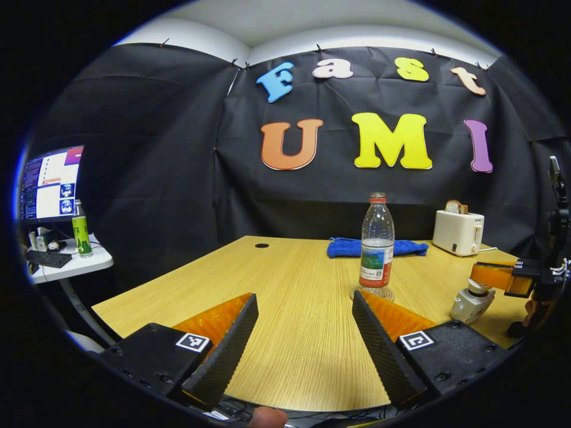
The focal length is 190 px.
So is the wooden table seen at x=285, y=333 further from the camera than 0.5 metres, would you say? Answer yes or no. No
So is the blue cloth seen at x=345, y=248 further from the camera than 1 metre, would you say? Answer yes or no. No
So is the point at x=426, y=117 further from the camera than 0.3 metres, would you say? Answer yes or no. Yes
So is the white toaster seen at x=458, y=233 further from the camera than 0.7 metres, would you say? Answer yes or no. No
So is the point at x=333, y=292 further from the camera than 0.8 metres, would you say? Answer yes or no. No
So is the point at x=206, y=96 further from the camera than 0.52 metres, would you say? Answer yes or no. Yes
